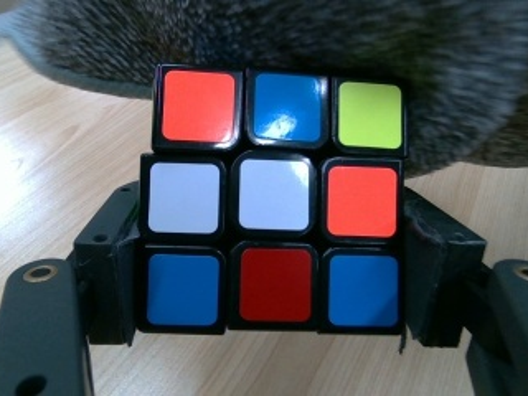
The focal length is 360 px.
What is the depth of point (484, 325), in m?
0.066
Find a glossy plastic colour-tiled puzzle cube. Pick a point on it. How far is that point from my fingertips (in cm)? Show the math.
Where the fingertips would meet: pixel (252, 221), depth ≈ 11.4 cm
Glossy plastic colour-tiled puzzle cube: pixel (269, 213), depth ≈ 8.1 cm
Ahead = object depth − fingertip depth = 8.1 − 11.4 = -3.3 cm
Right of the fingertips ≈ 0.1 cm
Down from the fingertips ≈ -0.4 cm
Straight-line distance = √(ahead² + right² + down²) = √((-3.3)² + 0.1² + (-0.4)²) = 3.3 cm
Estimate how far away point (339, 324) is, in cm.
7.9
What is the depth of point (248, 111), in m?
0.082
